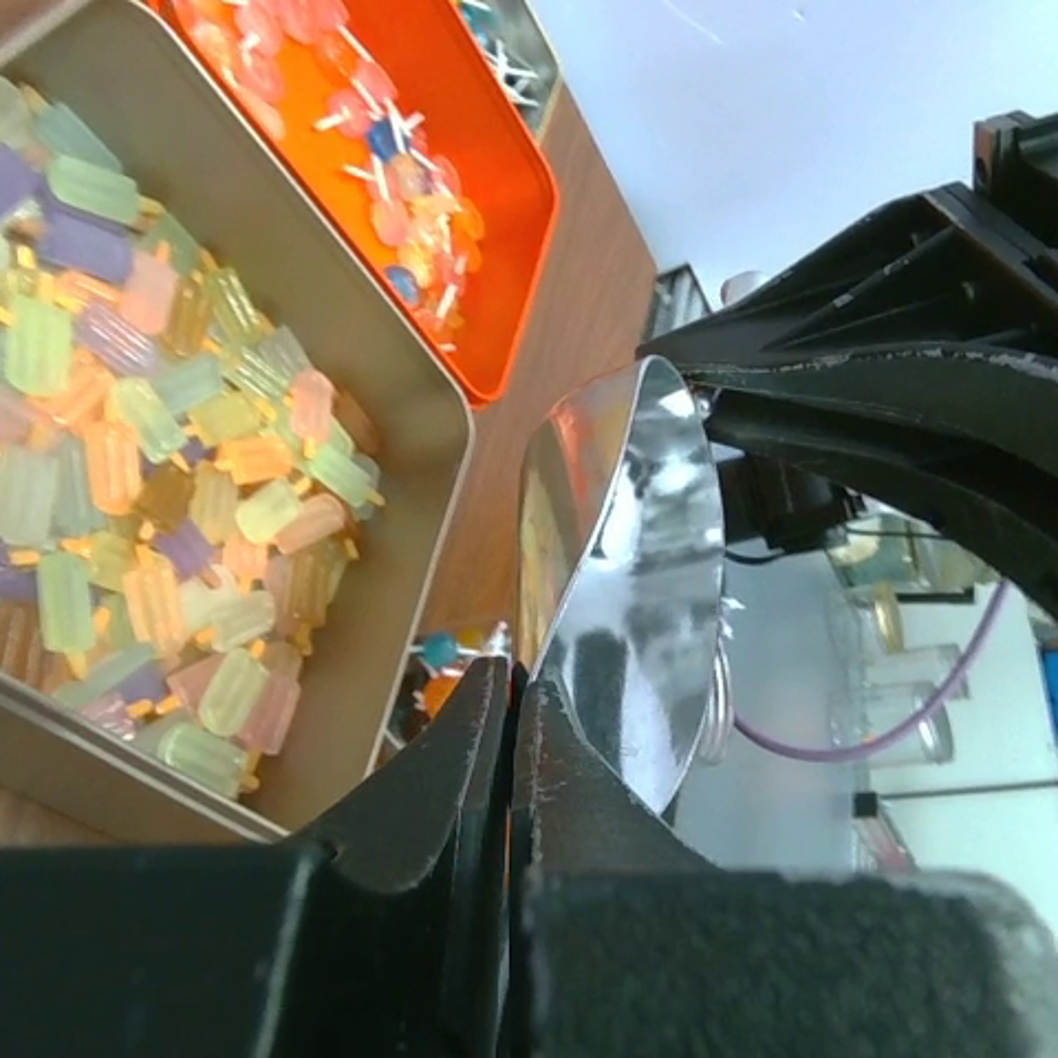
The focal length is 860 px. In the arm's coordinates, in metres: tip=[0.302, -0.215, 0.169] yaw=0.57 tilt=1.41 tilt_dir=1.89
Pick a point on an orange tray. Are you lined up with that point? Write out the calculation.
Orange tray: pixel (422, 42)
Spot straight below the gripper: (163, 744)
Gap right in the image ≈ 0.075 m
Gap up in the image ≈ 0.352 m
Image right, in the arm's axes = (cos(yaw), sin(yaw)) = (cos(0.57), sin(0.57)) = (0.842, 0.540)
Image up, in the arm's axes = (-sin(yaw), cos(yaw)) = (-0.540, 0.842)
Move = gap right · image right + gap up · image up = 0.075 · (0.842, 0.540) + 0.352 · (-0.540, 0.842) = (-0.127, 0.337) m
New position = tip + move = (0.302, -0.215) + (-0.127, 0.337) = (0.175, 0.122) m
Distance to move = √((-0.127)² + 0.337²) = 0.360 m
Lined up (within 0.02 m)? 0.360 ≥ 0.02, so no
